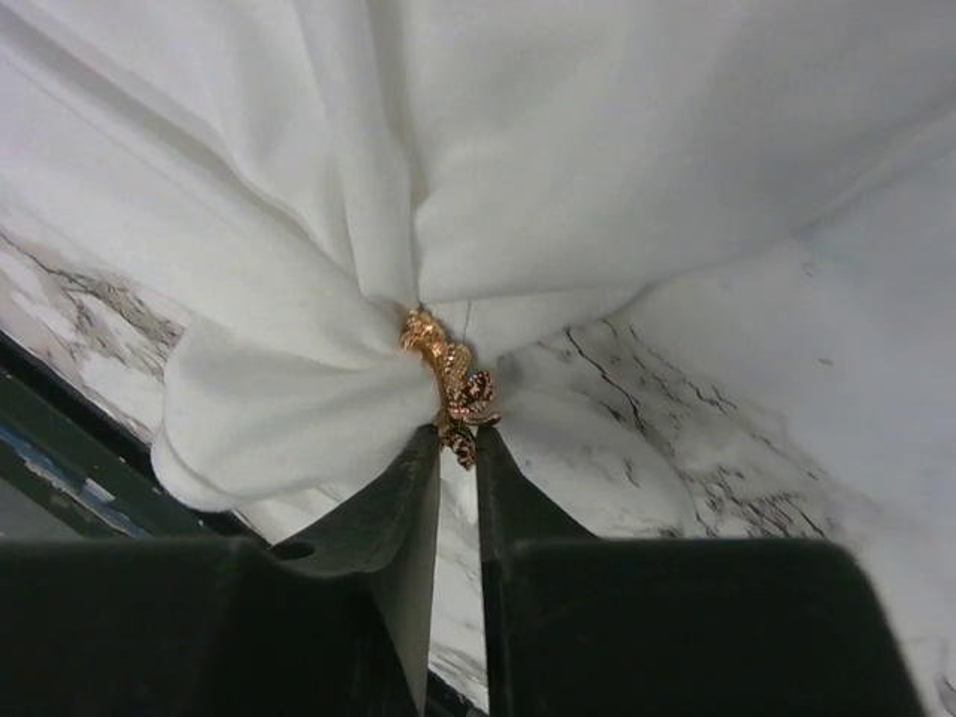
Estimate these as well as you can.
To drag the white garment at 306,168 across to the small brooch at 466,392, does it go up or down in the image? down
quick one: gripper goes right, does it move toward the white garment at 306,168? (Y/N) N
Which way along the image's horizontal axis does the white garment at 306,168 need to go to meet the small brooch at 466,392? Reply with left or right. right
